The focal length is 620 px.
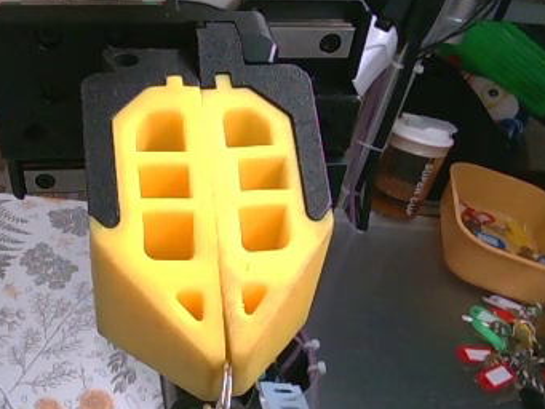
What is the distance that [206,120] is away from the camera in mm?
135

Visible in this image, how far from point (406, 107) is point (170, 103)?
1161 mm

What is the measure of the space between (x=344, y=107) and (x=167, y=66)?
6.0cm

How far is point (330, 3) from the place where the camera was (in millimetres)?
176

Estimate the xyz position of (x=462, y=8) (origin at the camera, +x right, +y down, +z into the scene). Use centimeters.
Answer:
(22.1, -23.0, 77.3)

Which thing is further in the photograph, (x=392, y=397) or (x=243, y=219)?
(x=392, y=397)

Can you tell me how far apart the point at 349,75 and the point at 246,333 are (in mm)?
98

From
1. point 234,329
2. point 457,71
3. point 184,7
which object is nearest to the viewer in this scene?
point 234,329

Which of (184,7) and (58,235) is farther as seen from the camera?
(58,235)

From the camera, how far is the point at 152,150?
0.14 meters

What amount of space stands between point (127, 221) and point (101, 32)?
0.05m

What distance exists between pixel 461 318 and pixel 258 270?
66.9cm

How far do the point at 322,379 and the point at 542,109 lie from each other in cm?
103.9

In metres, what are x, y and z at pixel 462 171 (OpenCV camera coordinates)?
(0.273, -0.046, 0.945)

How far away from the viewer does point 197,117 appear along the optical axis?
0.443 feet

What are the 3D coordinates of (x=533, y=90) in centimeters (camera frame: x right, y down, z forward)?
(54.6, -24.0, 139.8)

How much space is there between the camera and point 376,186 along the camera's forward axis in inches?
35.23

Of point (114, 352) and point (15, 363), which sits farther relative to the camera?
point (114, 352)

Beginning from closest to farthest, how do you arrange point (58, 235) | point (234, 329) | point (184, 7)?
point (234, 329) < point (184, 7) < point (58, 235)

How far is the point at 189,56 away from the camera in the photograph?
0.500ft

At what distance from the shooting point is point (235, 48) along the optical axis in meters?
0.15

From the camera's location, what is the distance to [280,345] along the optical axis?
129mm

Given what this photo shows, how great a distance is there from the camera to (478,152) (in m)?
1.25
